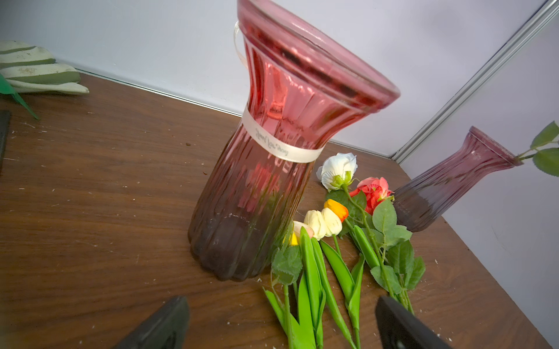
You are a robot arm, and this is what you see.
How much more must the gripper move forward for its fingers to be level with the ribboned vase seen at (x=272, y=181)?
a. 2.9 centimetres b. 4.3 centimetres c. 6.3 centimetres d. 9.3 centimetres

c.

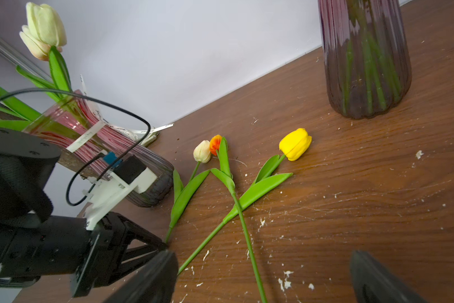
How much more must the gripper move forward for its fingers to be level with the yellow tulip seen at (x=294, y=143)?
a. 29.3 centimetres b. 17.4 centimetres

b.

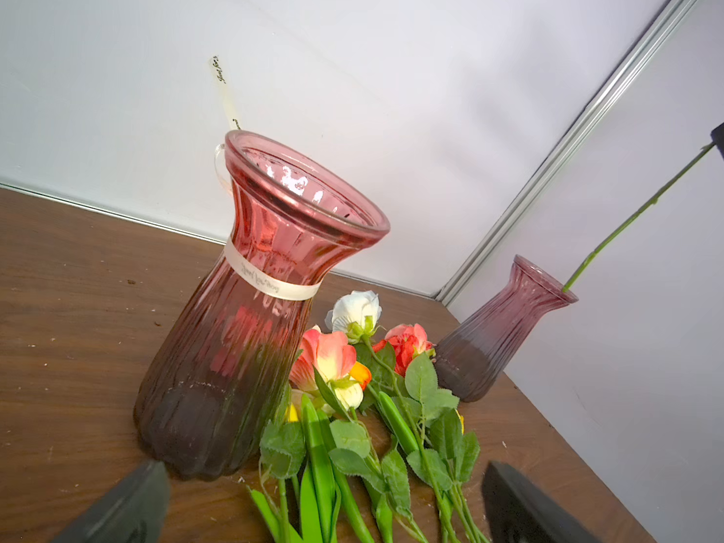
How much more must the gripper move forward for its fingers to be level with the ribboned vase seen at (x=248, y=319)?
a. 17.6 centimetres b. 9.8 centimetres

b.

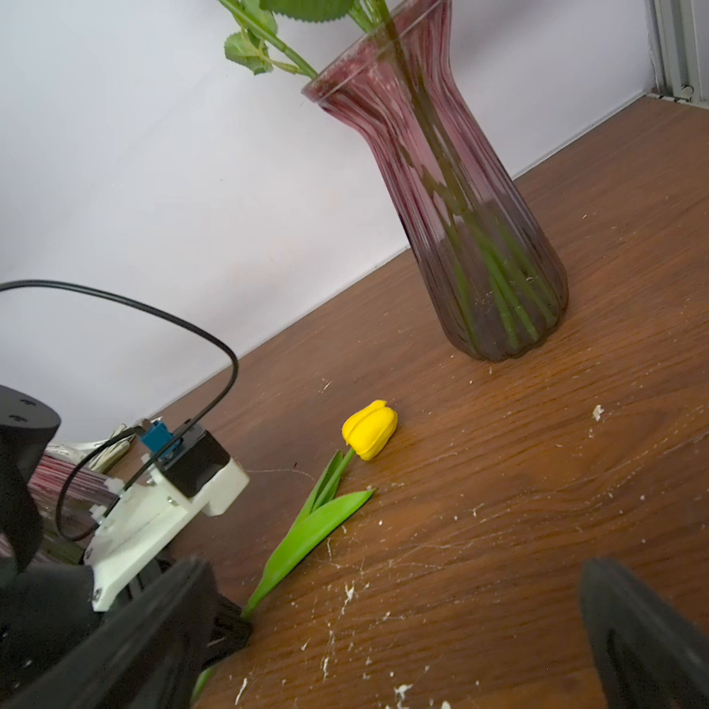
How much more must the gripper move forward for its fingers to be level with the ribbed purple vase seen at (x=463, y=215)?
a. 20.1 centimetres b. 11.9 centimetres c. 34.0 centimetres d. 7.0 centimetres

a.

